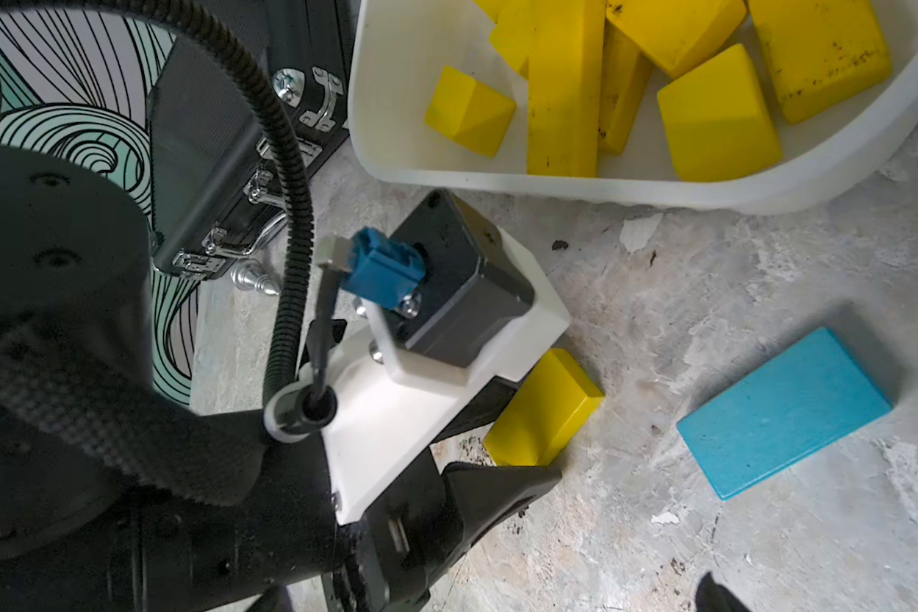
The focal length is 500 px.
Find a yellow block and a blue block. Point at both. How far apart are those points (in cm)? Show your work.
Yellow block: at (555, 401), depth ~ 22.5 cm
Blue block: at (810, 396), depth ~ 16.0 cm
Offset in the image plane ~ 7.3 cm
Depth offset = 22.5 - 16.0 = 6.5 cm
Straight-line distance = sqrt(offset in the image plane**2 + depth offset**2) = sqrt(7.3**2 + 6.5**2) = 9.8 cm
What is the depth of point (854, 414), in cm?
15.2
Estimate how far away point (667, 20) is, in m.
0.18
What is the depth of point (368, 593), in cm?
16.0
